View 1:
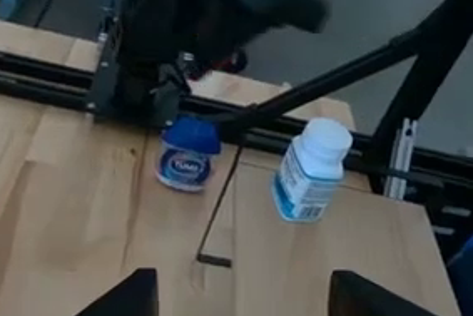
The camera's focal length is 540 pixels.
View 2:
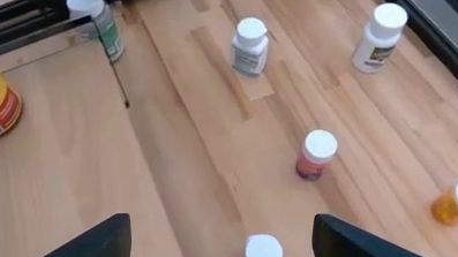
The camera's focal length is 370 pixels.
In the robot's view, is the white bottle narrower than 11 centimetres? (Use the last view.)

Yes.

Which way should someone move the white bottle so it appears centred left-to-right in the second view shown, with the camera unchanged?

Left.

